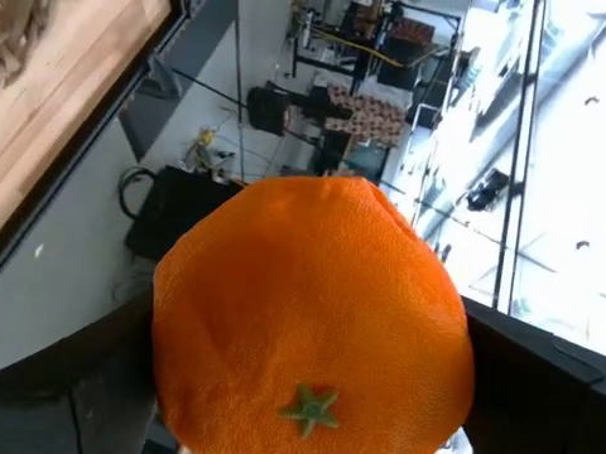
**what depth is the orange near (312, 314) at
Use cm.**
~7.8 cm

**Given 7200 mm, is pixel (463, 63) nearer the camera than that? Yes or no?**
Yes

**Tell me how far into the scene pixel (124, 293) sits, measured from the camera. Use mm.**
~2499 mm

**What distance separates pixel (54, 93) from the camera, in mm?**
~415 mm

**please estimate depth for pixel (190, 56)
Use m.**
~2.325 m

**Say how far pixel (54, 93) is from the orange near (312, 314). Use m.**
~0.459 m

